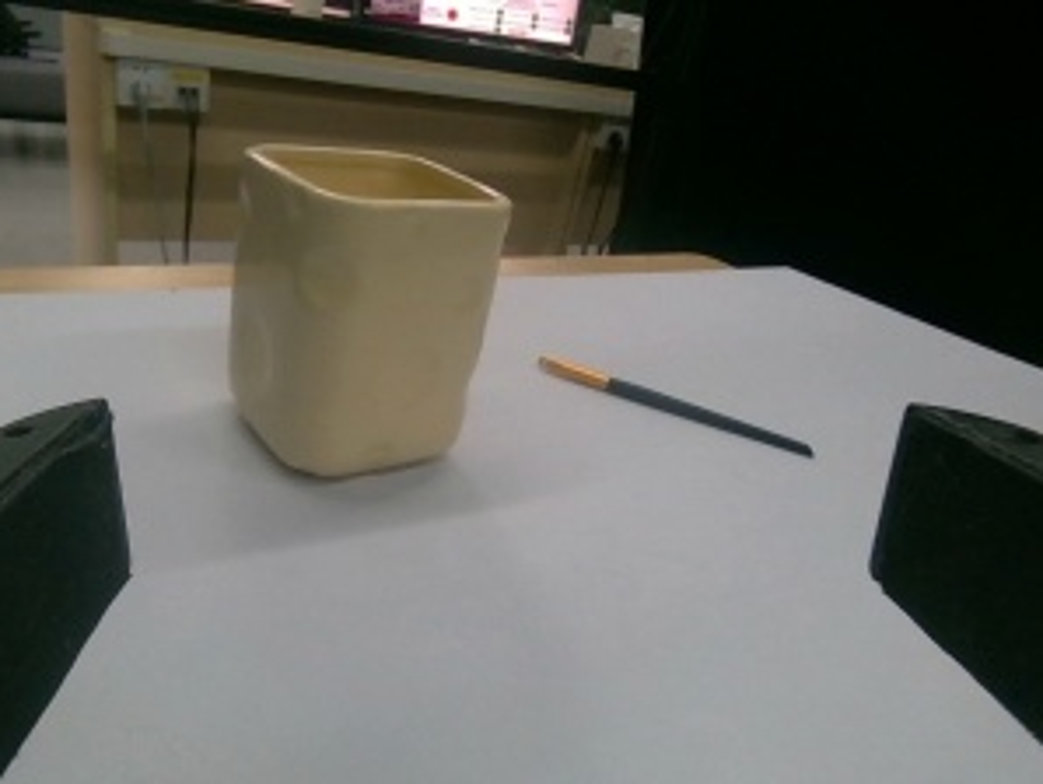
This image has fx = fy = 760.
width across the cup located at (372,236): 4 inches
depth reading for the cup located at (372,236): 10 inches
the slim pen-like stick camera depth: 17 inches
